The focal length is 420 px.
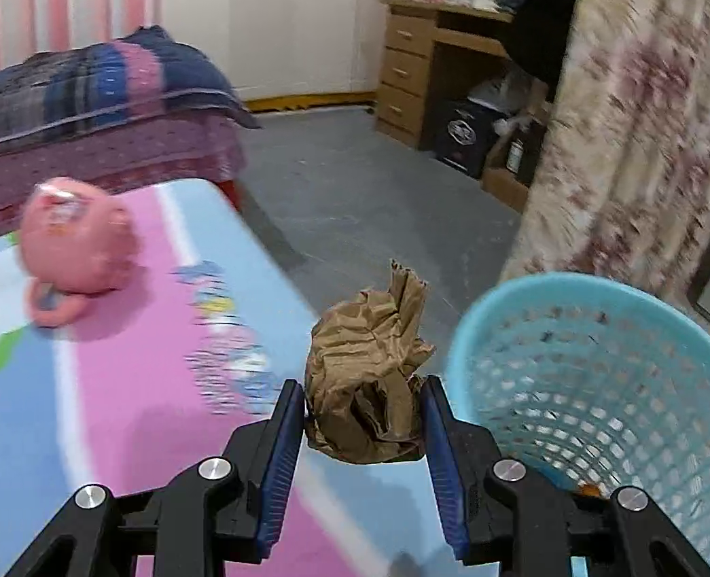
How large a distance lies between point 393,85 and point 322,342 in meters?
2.134

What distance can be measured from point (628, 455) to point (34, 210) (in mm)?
527

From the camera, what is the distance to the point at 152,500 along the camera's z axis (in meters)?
0.069

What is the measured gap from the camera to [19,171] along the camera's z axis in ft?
2.357

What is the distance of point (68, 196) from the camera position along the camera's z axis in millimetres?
228

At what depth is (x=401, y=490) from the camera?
180 millimetres

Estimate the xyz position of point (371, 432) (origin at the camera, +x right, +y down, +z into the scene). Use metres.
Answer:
(0.005, 0.040, 0.113)

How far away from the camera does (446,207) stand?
1.515 m

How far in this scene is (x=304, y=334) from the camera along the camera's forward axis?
0.256m

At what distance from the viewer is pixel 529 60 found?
3.661ft

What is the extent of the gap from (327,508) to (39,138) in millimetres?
993

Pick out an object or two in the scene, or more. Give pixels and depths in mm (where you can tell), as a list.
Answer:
- light blue mesh basket [666, 434]
- pink pig toy [79, 244]: 226 mm
- floral curtain [646, 128]: 587 mm
- colourful play mat [170, 468]
- bed [21, 128]: 683 mm
- wooden desk [429, 60]: 1691 mm

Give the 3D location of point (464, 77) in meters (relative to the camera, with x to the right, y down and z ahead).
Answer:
(0.519, -1.007, 1.777)

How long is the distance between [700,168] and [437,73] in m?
1.296

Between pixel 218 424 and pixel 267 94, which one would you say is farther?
pixel 267 94

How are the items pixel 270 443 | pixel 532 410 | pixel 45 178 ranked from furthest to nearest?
pixel 45 178 → pixel 532 410 → pixel 270 443

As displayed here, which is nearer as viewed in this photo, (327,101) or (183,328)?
(183,328)

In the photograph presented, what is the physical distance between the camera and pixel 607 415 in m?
0.334
